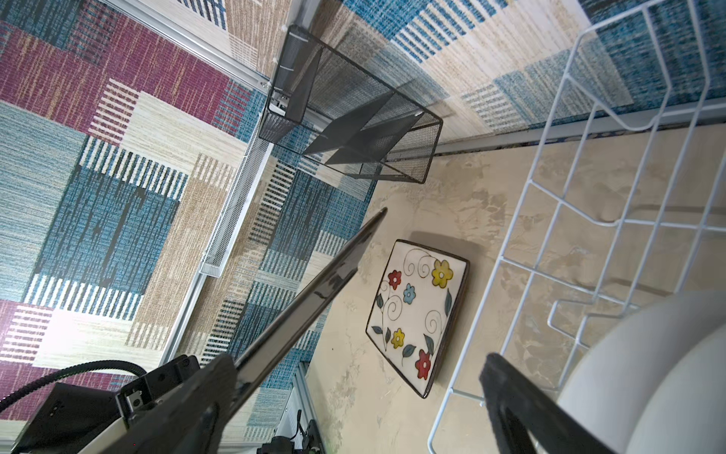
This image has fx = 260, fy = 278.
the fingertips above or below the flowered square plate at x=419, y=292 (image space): below
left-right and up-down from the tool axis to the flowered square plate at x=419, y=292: right by 110 mm, down by 228 mm
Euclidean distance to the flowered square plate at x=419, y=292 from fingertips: 401 mm
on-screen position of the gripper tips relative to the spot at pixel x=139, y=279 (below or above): below
